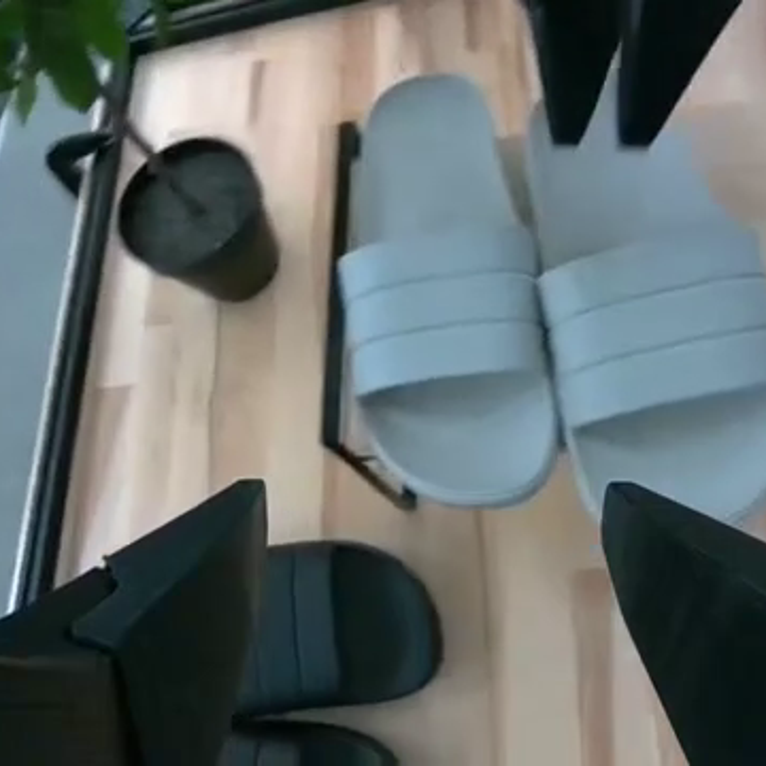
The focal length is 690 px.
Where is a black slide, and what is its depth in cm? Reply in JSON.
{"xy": [347, 650], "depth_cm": 43.9}
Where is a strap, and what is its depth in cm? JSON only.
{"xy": [460, 252], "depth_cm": 32.6}
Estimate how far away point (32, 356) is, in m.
1.84
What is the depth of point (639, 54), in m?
0.22
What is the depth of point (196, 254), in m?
0.53
